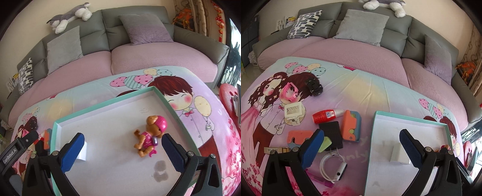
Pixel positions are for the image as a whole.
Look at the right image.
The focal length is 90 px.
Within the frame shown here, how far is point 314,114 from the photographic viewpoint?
0.183m

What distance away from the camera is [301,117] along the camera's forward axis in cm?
18.8

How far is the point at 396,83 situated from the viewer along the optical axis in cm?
34.9

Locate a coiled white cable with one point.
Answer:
(331,169)

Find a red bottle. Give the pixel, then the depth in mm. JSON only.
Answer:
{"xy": [326, 115], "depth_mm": 190}

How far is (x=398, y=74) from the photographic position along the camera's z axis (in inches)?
16.62

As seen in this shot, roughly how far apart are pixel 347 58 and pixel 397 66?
288 mm

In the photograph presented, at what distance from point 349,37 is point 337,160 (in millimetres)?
781

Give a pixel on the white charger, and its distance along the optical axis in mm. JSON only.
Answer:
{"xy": [399, 155], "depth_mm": 148}

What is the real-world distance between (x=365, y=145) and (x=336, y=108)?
0.364 feet

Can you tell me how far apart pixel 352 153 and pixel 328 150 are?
4.8cm

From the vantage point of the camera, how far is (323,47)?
1.538 ft

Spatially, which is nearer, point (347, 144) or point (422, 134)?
point (347, 144)

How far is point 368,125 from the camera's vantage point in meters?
0.212

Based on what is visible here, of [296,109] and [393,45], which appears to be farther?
[393,45]

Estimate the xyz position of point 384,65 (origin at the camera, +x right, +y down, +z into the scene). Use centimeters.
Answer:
(12.3, -20.1, 44.1)

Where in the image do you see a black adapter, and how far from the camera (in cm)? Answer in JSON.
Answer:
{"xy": [331, 134], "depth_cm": 16.0}

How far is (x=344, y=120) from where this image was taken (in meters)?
0.191

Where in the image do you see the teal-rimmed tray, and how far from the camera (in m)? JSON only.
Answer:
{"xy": [409, 119], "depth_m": 0.214}

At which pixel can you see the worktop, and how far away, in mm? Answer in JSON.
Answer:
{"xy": [361, 90], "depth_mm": 274}

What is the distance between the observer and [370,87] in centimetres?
29.0

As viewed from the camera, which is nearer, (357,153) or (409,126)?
(357,153)

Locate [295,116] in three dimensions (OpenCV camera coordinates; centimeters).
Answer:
(-14.5, 2.7, 16.5)
